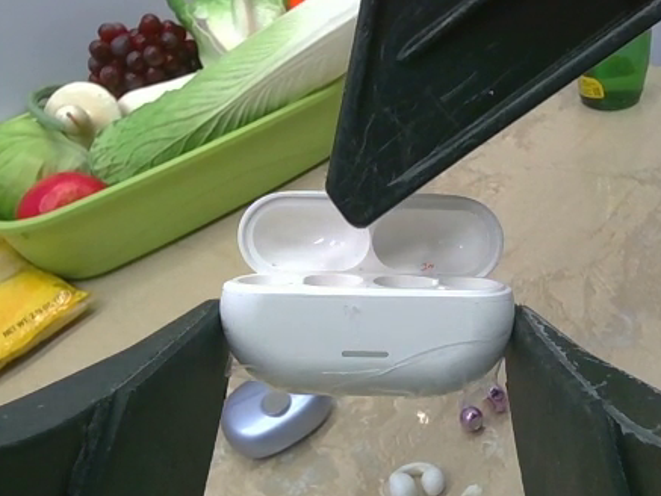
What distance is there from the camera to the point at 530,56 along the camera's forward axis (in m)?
0.11

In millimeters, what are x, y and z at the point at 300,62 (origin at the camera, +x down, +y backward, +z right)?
(-158, -503, -25)

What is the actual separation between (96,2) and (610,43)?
0.69 m

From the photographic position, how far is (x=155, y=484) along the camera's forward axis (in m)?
0.10

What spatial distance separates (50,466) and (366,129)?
81mm

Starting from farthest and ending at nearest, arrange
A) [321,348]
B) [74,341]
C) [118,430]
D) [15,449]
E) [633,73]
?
[633,73], [74,341], [321,348], [118,430], [15,449]

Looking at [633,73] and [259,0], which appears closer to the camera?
[633,73]

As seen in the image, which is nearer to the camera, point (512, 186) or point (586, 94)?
point (512, 186)

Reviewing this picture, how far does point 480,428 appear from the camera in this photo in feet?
1.04

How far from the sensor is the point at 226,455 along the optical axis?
34.6cm

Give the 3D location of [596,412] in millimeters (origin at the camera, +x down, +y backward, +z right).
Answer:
(24, -81, 38)

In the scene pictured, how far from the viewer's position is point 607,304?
360mm

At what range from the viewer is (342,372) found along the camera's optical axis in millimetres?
129

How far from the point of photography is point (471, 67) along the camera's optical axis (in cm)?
11.7

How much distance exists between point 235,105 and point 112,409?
43.8 centimetres

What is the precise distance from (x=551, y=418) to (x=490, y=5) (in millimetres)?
80

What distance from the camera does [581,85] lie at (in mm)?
550
